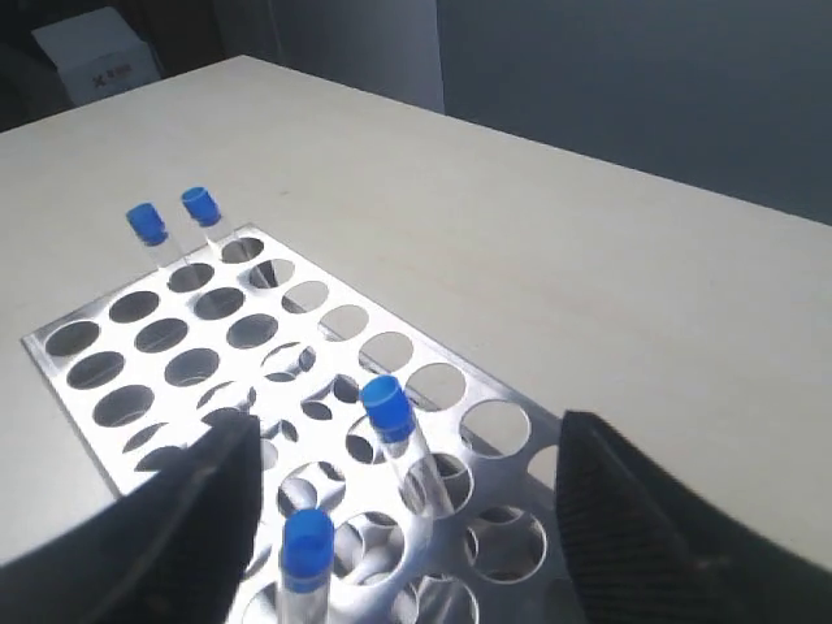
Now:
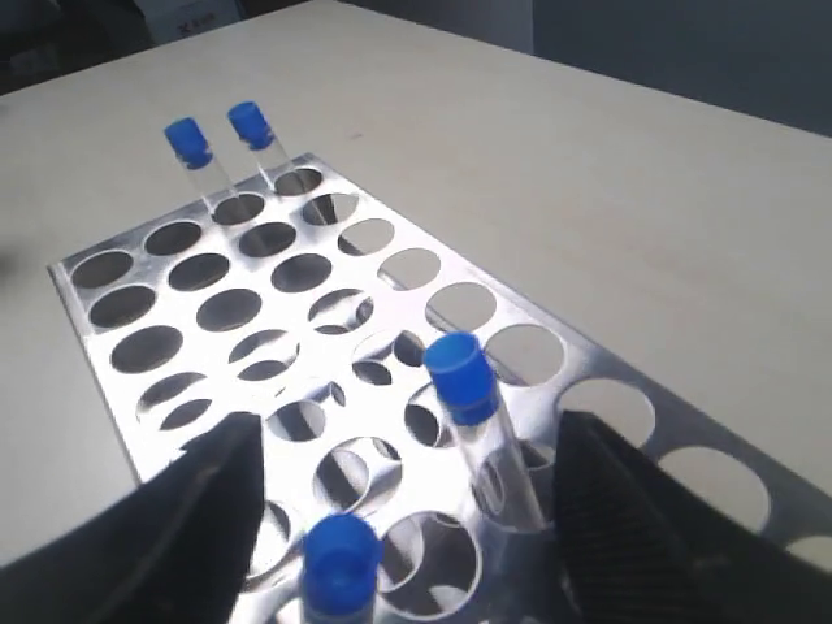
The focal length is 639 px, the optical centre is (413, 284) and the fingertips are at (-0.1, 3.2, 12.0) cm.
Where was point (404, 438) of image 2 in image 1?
[347, 459]
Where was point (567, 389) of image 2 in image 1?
[469, 411]
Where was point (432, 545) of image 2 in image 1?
[370, 544]
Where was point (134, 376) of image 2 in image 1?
[115, 429]
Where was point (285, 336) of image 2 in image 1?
[242, 385]
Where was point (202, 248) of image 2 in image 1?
[162, 314]
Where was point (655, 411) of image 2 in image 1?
[531, 423]
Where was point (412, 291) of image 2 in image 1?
[347, 341]
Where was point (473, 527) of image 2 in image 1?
[403, 522]
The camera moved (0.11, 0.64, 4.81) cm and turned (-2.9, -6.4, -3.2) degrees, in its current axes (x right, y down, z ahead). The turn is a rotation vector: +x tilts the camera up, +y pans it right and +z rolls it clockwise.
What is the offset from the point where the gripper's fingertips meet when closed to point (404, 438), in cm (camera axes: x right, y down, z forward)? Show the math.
Match in image 1: (347, 459)
Lens distortion: small, but the shift is too small to rely on once the turn is undone
Estimated depth ≈ 15.8 cm
Right of the camera = (x − centre x) × depth ÷ focal length = (404 − 413) × 15.8 ÷ 639 = -0.2 cm
Down from the camera = (y − centre y) × depth ÷ focal length = (438 − 284) × 15.8 ÷ 639 = 3.8 cm
Offset = (right, down, depth) − fingertips = (-0.2, 3.8, 15.8) − (-0.1, 3.2, 12.0) = (-0.1, 0.6, 3.8) cm
Is that point where the fingertips would close? no
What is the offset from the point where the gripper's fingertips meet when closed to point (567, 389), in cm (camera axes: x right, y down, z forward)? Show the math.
Match in image 1: (469, 411)
Lens distortion: small
Corrected for the turn = (469, 411) rotated by (2.9, 6.4, 3.2) degrees = (535, 384)
Parallax in x = 535 − 567 = -32 px
Pixels from centre = 535 − 413 = 122 px
Depth = (focal length × move right − pixels from centre × move ahead) ÷ parallax = (639 × 0.11 − 122 × 4.81) ÷ (-32) = (70.29 − 586.82) ÷ (-32) = -516.53 ÷ (-32) = 16.1 cm
Right of the camera = (x − centre x) × depth ÷ focal length = (567 − 413) × 16.1 ÷ 639 = 3.9 cm
Down from the camera = (y − centre y) × depth ÷ focal length = (389 − 284) × 16.1 ÷ 639 = 2.6 cm
Offset = (right, down, depth) − fingertips = (3.9, 2.6, 16.1) − (-0.1, 3.2, 12.0) = (4.0, -0.6, 4.1) cm
Is that point where the fingertips would close? no
